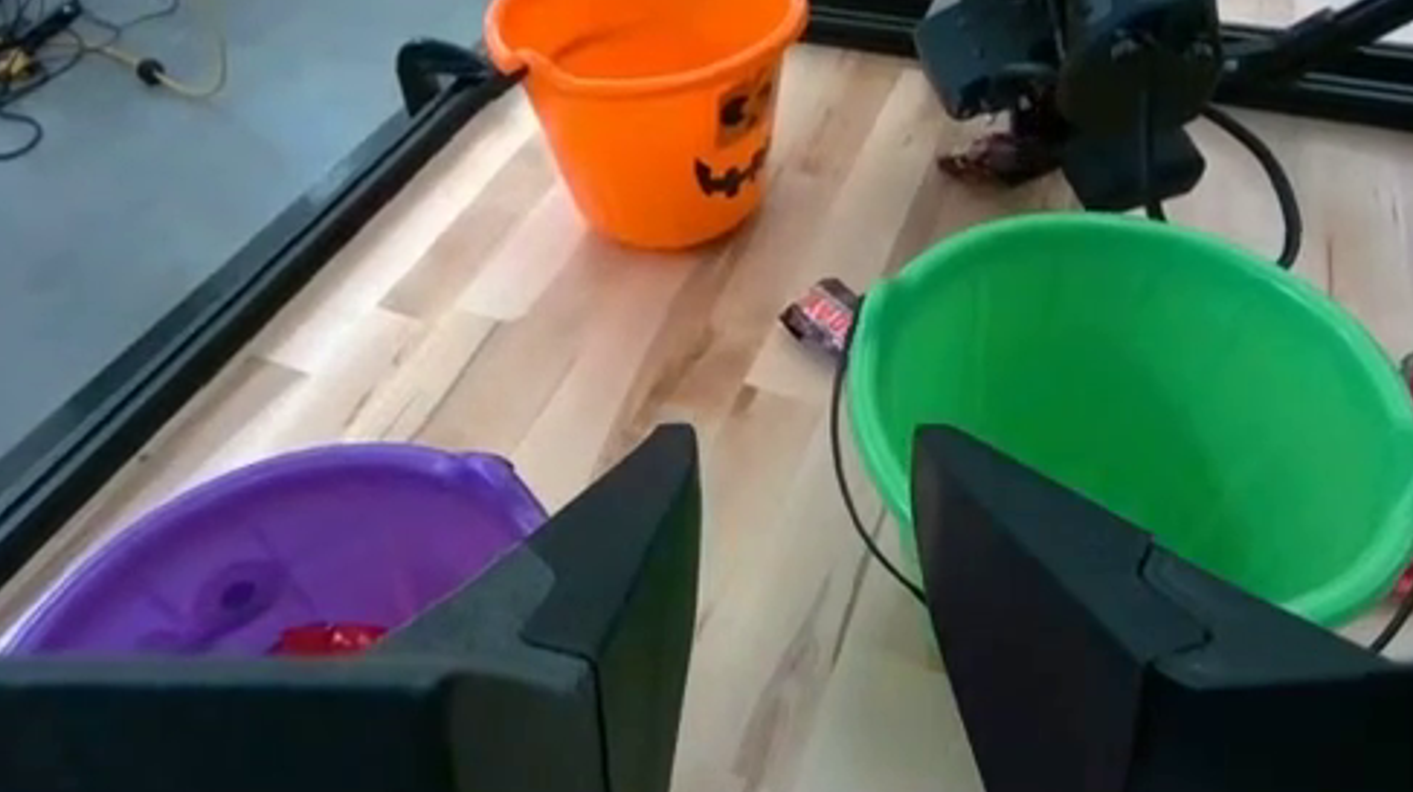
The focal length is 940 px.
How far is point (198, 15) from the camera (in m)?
2.69
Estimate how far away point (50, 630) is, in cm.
26.0
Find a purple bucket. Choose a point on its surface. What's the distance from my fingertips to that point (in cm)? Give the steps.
Where the fingertips would meet: at (809, 463), depth ≈ 11.0 cm
Purple bucket: at (338, 535), depth ≈ 30.5 cm
Ahead = object depth - fingertip depth = 30.5 - 11.0 = 19.5 cm
Right of the fingertips ≈ -13.5 cm
Down from the fingertips ≈ 5.8 cm
Total distance = √(ahead² + right² + down²) = √(19.5² + (-13.5)² + 5.8²) = 24.4 cm
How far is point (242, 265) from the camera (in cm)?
54.1
